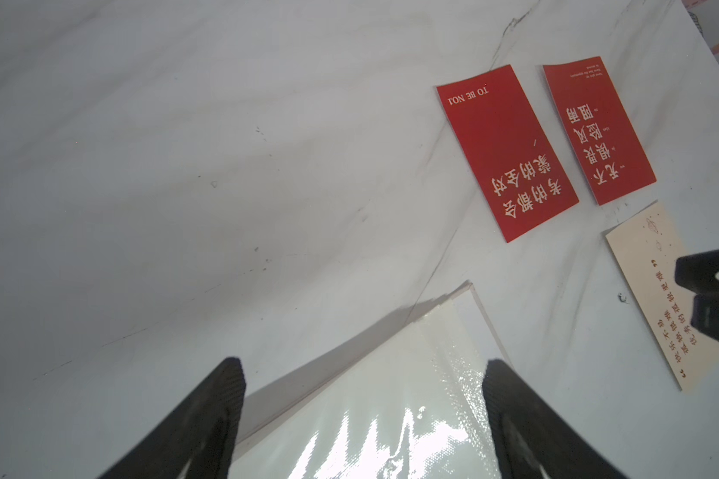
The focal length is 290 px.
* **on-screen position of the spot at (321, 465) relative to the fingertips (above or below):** below
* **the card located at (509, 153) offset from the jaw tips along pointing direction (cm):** 20.0
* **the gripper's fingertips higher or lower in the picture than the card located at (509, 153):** lower
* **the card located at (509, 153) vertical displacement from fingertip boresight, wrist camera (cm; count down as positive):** -1.4
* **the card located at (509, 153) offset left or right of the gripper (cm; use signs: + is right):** 12.7
